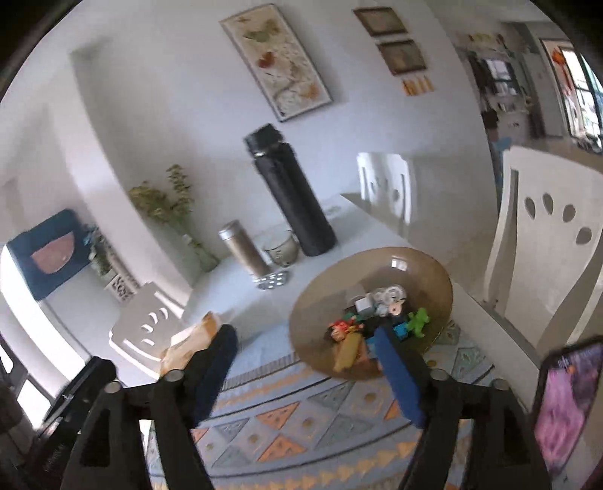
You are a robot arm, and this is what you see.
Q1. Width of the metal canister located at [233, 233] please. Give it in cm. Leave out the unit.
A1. 6.9

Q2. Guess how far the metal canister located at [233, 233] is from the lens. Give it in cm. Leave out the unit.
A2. 64.4

